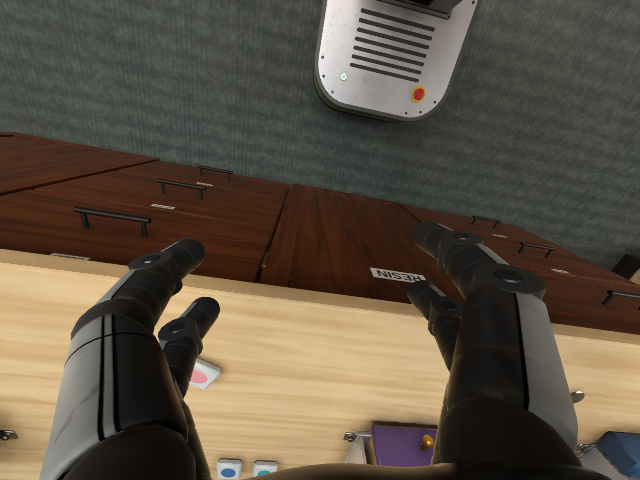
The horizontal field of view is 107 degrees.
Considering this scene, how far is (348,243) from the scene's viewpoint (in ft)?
1.965

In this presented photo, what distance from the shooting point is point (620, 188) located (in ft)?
3.990

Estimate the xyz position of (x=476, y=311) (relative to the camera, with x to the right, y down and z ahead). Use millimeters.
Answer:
(41, 19, 62)

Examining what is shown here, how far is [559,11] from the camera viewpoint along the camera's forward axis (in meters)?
0.908

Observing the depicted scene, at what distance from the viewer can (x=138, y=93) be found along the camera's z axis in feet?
3.206

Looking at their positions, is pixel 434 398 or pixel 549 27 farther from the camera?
pixel 549 27

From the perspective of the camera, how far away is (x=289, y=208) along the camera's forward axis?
734 millimetres

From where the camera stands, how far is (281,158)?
1102mm

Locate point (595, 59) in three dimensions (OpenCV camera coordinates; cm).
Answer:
(112.6, -73.7, 97.7)

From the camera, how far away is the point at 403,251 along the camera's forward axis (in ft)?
2.031

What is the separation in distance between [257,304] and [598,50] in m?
1.610

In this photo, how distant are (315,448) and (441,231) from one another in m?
0.583

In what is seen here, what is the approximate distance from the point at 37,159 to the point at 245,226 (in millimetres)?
726

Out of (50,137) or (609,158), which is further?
(609,158)

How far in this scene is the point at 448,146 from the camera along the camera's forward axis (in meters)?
1.103

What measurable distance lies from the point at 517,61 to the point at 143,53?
148.4cm

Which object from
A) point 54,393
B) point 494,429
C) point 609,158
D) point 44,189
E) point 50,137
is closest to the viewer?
point 494,429

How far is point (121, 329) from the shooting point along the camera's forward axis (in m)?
0.060

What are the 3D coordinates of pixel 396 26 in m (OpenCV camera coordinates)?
(0.229, -0.638, 0.715)

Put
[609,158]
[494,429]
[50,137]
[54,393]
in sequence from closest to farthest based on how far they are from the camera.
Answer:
1. [494,429]
2. [54,393]
3. [50,137]
4. [609,158]

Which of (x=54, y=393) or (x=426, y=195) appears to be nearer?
(x=54, y=393)

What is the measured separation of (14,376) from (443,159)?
4.692ft

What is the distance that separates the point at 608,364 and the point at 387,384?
0.378 m
